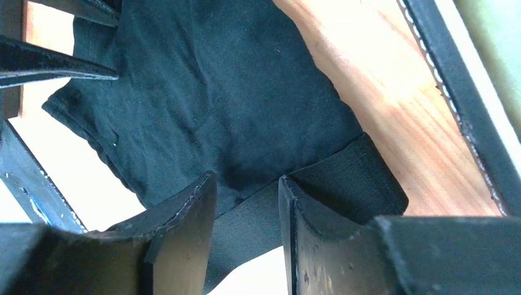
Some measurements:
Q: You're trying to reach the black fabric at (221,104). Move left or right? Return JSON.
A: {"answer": "left"}
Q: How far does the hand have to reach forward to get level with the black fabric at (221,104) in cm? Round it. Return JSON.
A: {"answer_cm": 3}
